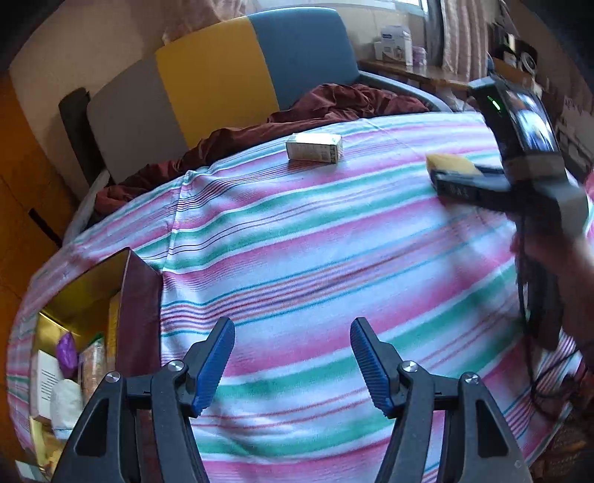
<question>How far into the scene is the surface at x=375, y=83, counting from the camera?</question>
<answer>About 0.631 m.</answer>
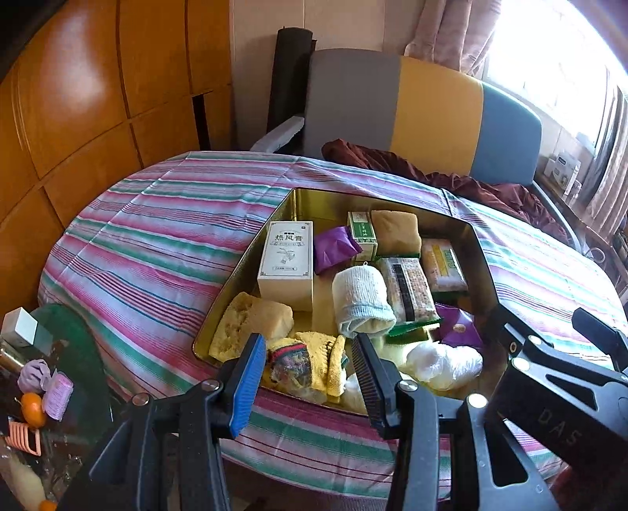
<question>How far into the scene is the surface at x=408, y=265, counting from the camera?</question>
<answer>About 0.271 m.</answer>
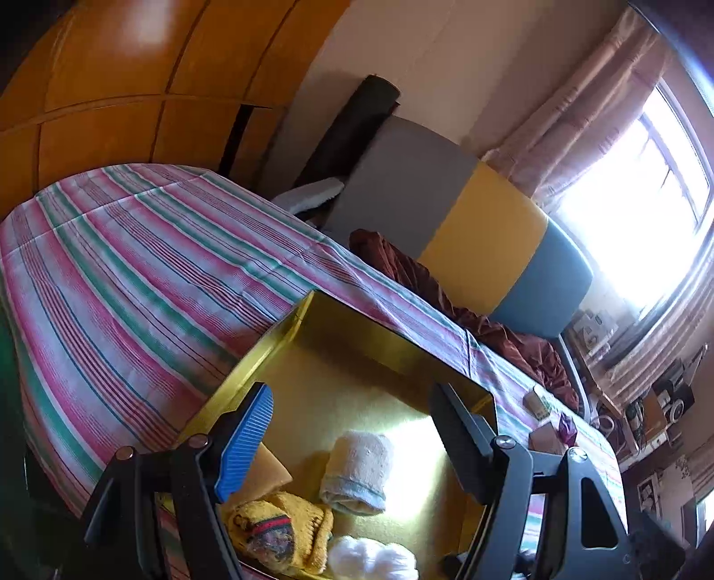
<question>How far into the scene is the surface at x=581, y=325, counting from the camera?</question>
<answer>About 1.150 m.</answer>
